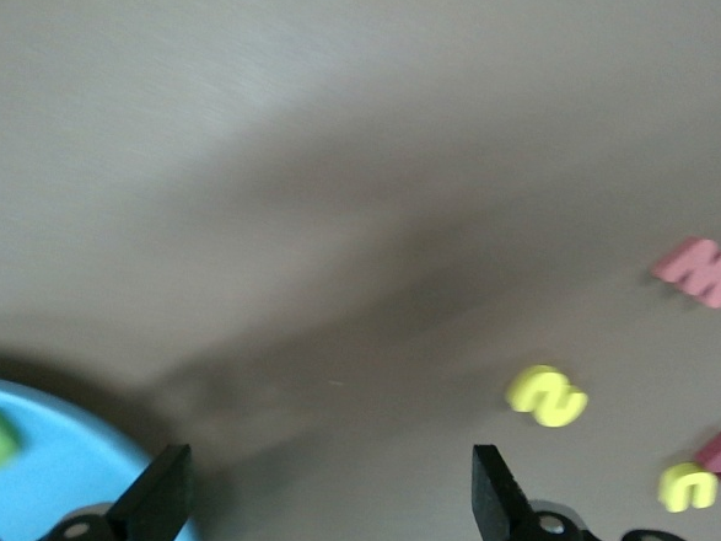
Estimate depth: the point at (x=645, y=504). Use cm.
About 25.1cm.
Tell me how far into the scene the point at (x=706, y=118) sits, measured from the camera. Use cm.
About 19.3cm.
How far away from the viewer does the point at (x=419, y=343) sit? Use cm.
About 20.9cm.
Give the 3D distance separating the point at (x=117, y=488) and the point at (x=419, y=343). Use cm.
About 14.5cm.
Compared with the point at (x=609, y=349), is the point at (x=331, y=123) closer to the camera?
Yes.
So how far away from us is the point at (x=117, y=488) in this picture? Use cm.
About 20.4cm.
